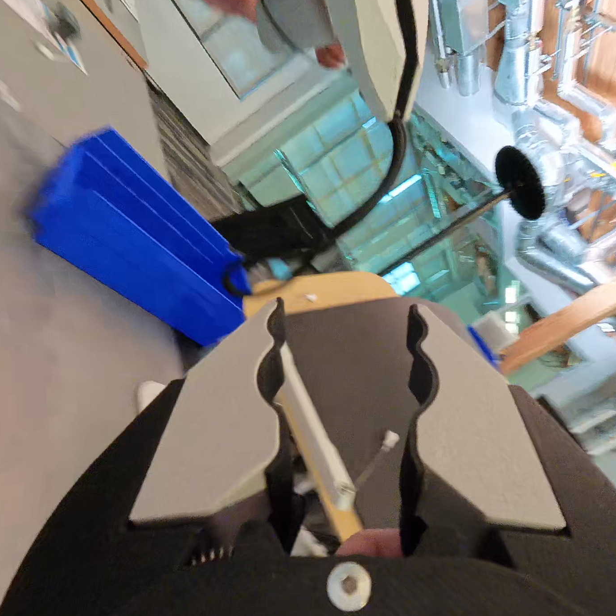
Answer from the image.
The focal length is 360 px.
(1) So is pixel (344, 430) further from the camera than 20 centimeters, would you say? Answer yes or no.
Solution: Yes
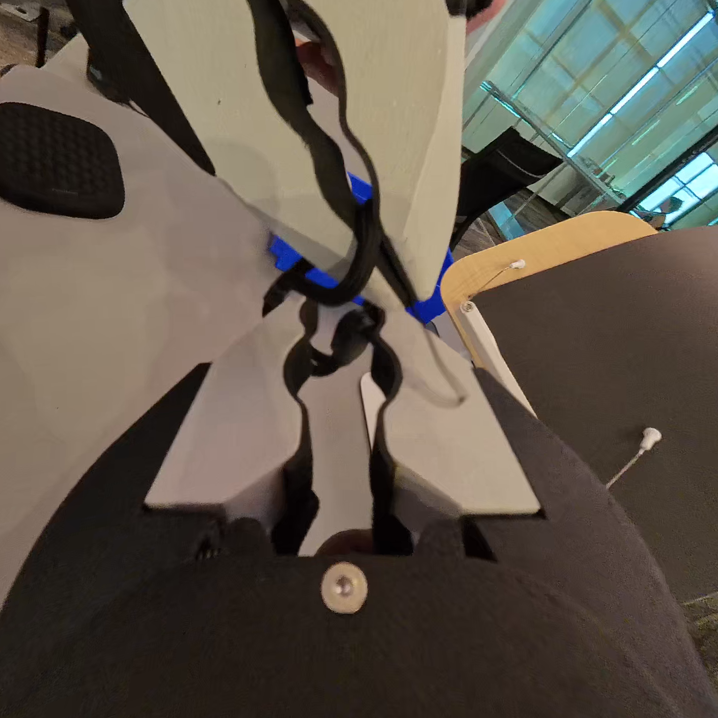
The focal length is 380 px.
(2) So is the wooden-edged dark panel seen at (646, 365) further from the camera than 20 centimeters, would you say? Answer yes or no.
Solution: Yes
